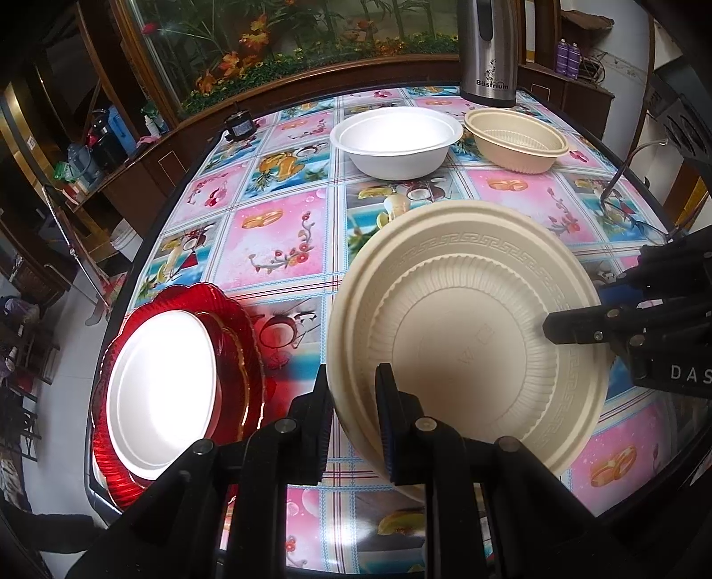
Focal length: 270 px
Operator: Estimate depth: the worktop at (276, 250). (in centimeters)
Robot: 26.8
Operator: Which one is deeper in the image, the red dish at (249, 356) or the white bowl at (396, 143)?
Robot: white bowl
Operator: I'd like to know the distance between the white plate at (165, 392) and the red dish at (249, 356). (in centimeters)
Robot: 9.8
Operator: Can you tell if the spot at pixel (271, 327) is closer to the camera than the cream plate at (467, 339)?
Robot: No.
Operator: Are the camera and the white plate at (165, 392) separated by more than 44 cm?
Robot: No.
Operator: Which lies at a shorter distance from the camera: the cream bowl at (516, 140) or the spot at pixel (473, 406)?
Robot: spot at pixel (473, 406)
